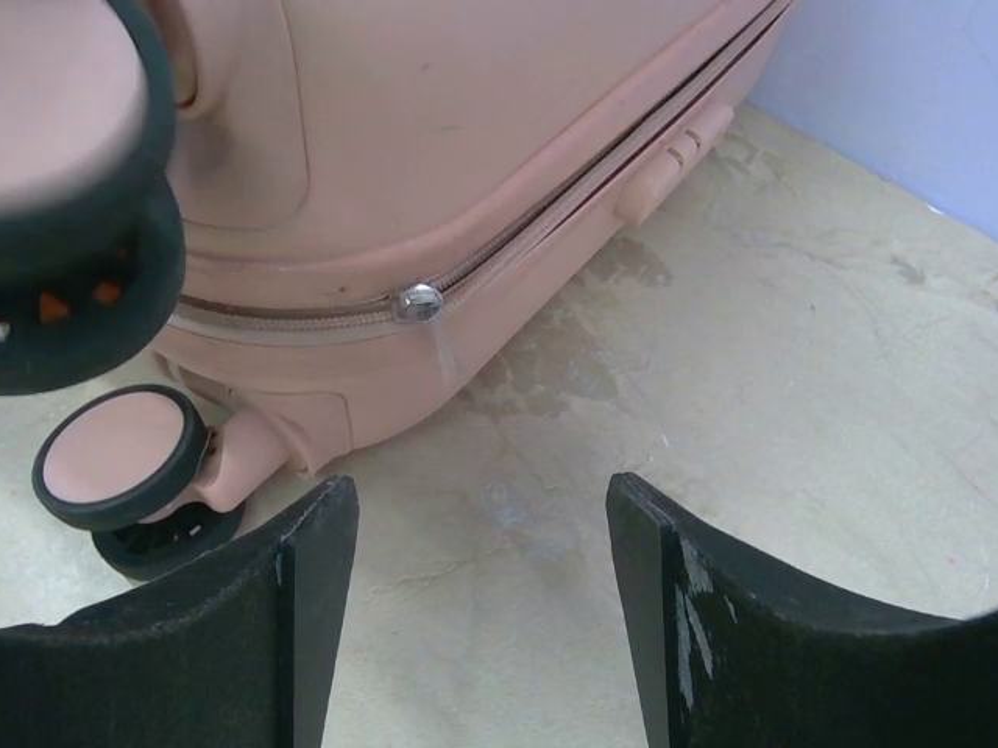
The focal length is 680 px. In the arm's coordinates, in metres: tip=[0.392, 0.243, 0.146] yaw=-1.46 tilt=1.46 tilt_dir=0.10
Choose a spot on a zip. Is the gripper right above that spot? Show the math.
Zip: pixel (214, 320)
Going straight down, the gripper lands at: (447, 659)
Offset right in the picture ≈ -0.077 m
Offset up in the picture ≈ 0.062 m
Picture right, in the arm's axes = (cos(yaw), sin(yaw)) = (cos(-1.46), sin(-1.46)) = (0.111, -0.994)
Picture up, in the arm's axes = (-sin(yaw), cos(yaw)) = (0.994, 0.111)
Move = offset right × picture right + offset up × picture up = -0.077 × (0.111, -0.994) + 0.062 × (0.994, 0.111) = (0.053, 0.083) m
New position = tip + move = (0.392, 0.243) + (0.053, 0.083) = (0.445, 0.326) m
Length of the move = √(0.053² + 0.083²) = 0.098 m
Lined up (within 0.02 m)? 0.098 ≥ 0.02, so no
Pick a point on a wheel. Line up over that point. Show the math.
Wheel: pixel (117, 460)
Going straight down, the gripper lands at: (447, 659)
Offset right in the picture ≈ -0.115 m
Offset up in the picture ≈ 0.045 m
Picture right, in the arm's axes = (cos(yaw), sin(yaw)) = (cos(-1.46), sin(-1.46)) = (0.111, -0.994)
Picture up, in the arm's axes = (-sin(yaw), cos(yaw)) = (0.994, 0.111)
Move = offset right × picture right + offset up × picture up = -0.115 × (0.111, -0.994) + 0.045 × (0.994, 0.111) = (0.032, 0.119) m
New position = tip + move = (0.392, 0.243) + (0.032, 0.119) = (0.424, 0.362) m
Length of the move = √(0.032² + 0.119²) = 0.123 m
Already lined up (within 0.02 m)? 0.123 ≥ 0.02, so no
